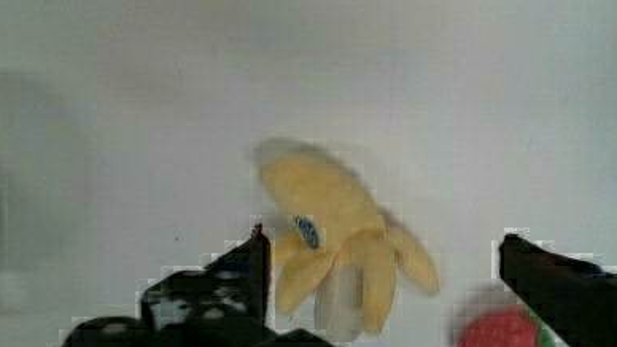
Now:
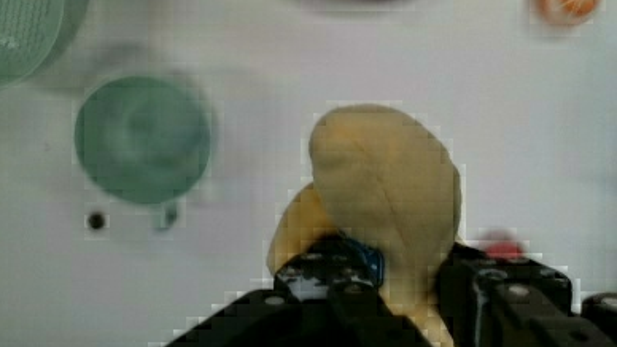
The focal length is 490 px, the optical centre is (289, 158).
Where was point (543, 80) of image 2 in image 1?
out of view
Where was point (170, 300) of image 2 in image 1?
out of view
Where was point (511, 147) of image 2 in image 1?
out of view
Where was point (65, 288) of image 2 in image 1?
out of view
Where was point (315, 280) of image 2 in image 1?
on the gripper
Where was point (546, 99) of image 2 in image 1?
out of view
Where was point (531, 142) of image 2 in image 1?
out of view
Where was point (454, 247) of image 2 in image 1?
on the gripper
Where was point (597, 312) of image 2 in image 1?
on the gripper
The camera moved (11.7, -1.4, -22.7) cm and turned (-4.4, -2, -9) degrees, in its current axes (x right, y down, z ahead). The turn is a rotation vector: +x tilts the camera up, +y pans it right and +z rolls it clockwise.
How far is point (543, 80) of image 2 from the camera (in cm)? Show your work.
In image 1: out of view, so can't triangulate
Depth by eye ~ 52.3 cm
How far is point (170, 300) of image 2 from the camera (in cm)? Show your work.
In image 1: out of view, so can't triangulate
Depth by eye ~ 50.4 cm
